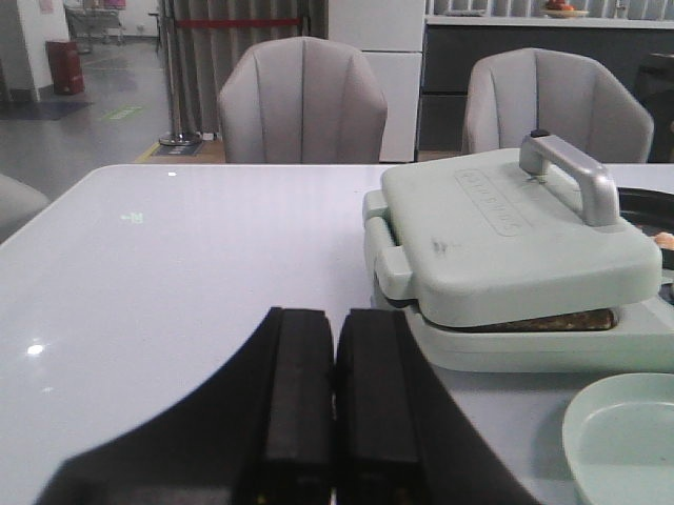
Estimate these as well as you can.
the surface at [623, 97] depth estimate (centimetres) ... 129.7
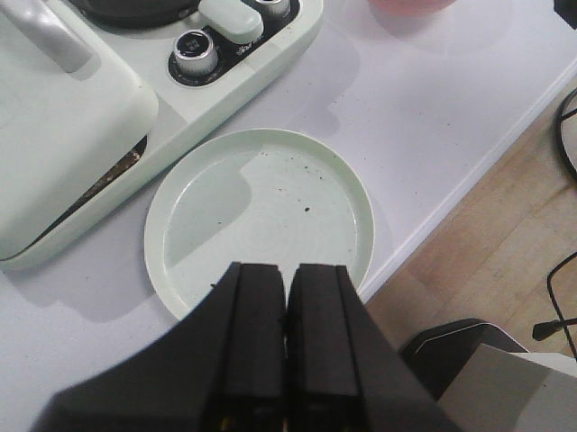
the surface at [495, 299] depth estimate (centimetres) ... 114.6
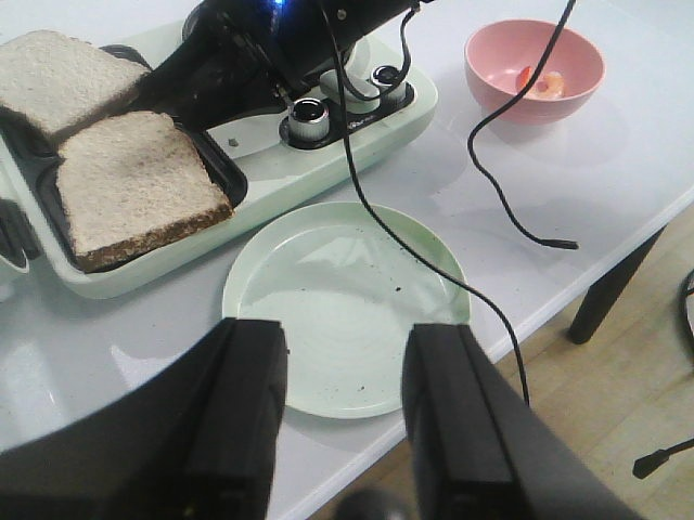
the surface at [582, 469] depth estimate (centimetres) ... 7.2
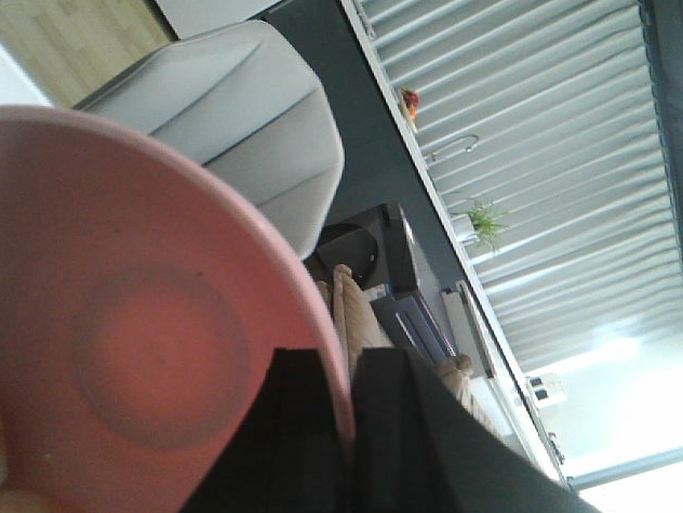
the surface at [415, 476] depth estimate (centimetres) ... 8.2
